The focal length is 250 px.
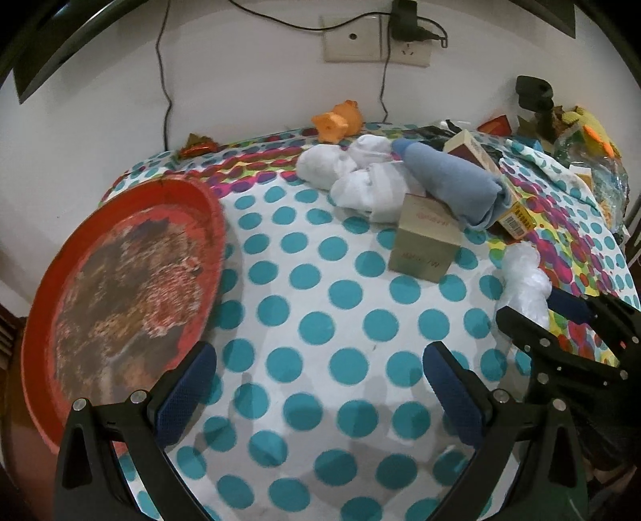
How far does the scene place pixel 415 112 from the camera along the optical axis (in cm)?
34.2

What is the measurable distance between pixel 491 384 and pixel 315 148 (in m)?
0.251

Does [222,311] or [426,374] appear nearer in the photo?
[426,374]

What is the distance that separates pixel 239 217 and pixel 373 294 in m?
0.154

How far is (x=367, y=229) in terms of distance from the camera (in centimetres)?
21.2

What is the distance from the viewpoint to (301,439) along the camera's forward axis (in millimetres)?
120

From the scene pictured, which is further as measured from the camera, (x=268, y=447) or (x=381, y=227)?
(x=381, y=227)

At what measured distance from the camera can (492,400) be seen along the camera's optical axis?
6.0 centimetres

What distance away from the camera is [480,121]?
1.123 ft

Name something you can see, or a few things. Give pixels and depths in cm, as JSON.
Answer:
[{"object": "red tray", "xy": [121, 288], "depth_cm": 19.6}]

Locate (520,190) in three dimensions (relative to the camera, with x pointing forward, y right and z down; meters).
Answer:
(0.242, 0.276, -0.112)

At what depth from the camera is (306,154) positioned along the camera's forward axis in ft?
0.738

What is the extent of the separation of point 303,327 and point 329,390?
47 millimetres

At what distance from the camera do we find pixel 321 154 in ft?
0.701

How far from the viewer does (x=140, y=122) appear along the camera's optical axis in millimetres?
284

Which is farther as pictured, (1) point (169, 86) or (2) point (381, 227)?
(1) point (169, 86)

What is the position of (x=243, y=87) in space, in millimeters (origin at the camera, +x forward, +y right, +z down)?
(287, -116, -283)

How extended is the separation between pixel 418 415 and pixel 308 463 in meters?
0.071
